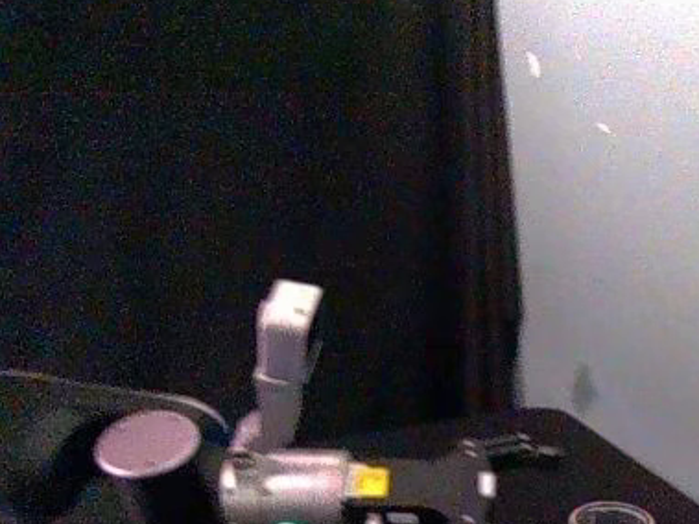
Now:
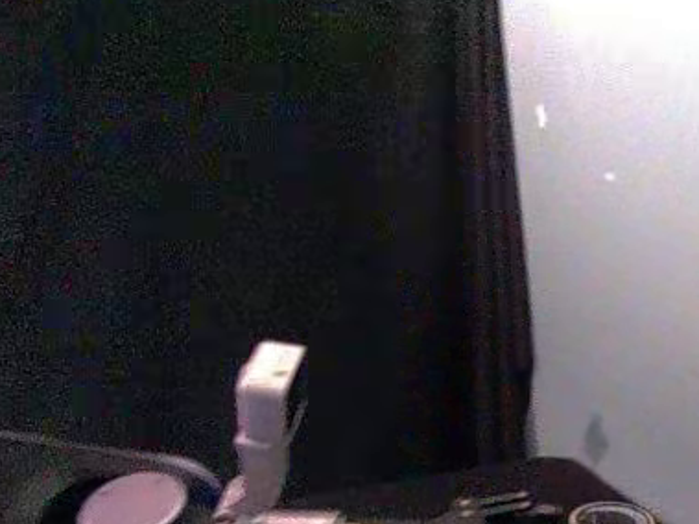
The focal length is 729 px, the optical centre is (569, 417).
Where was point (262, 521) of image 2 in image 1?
[276, 458]
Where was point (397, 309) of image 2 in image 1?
[389, 255]
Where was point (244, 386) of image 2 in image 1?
[264, 323]
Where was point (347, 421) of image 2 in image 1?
[339, 367]
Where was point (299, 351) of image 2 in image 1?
[317, 292]
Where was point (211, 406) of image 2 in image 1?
[202, 350]
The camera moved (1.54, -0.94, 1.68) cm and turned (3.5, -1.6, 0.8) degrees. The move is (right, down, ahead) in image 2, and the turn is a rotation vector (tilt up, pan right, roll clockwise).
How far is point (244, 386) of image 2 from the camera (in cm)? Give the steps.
Same point in image 1: (264, 323)
Lens distortion: small
With the camera's turn undone = (264, 323) rotated by (-3.5, 1.6, -0.8) degrees = (288, 373)
Parallax in x = 288 - 244 = 44 px
Pixels from centre = 288 - 569 = -281 px
Depth = (focal length · move right - pixels from centre · move ahead) / parallax = (729 · 1.54 - (-281) · 1.68) / 44 = (1122.66 - (-472.08)) / 44 = 1594.74 / 44 = 36.2 cm
